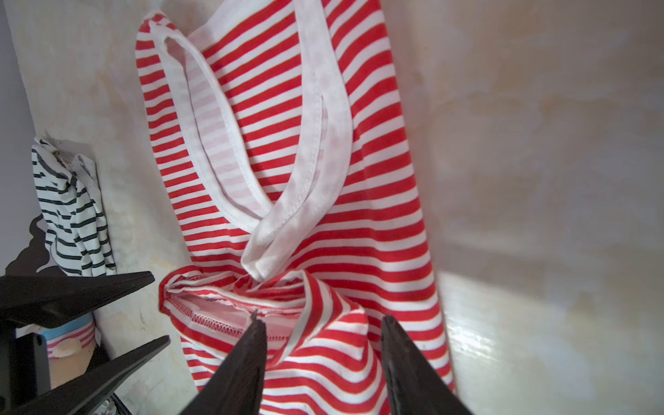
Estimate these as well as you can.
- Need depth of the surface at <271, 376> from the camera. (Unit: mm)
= 152
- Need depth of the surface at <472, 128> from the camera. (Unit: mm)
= 93
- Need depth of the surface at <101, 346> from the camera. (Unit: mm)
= 433
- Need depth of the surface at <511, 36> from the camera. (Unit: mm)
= 82
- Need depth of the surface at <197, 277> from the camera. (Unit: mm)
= 201
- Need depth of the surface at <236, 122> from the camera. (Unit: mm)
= 154
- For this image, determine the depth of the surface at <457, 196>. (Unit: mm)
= 100
